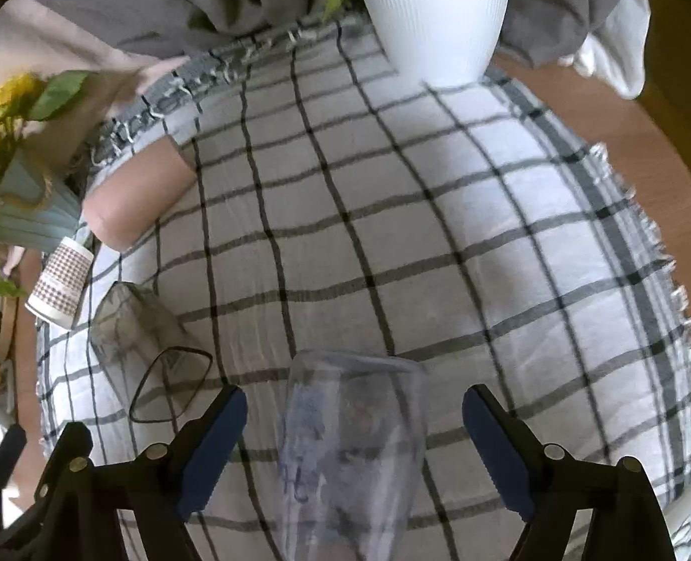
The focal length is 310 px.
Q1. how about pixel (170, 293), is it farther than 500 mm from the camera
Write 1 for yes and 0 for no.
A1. 0

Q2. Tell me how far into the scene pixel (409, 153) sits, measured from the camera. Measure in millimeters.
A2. approximately 225 mm

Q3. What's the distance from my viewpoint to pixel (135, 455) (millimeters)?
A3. approximately 191 mm

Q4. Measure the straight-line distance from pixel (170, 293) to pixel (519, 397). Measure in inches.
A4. approximately 10.7 in

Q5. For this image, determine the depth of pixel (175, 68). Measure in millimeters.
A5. approximately 317 mm

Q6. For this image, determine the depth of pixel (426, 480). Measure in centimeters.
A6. approximately 14.8 cm

